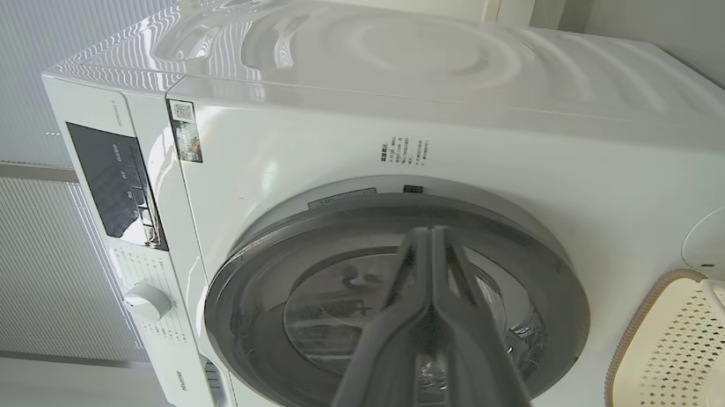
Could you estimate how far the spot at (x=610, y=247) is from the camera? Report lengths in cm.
44.5 centimeters
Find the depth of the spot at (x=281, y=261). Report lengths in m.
0.458 meters
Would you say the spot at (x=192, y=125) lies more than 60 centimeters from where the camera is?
no
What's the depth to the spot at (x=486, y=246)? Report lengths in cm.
41.2 centimeters
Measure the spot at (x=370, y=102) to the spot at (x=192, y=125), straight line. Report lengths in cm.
16.5 centimeters
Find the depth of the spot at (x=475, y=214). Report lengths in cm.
38.5 centimeters
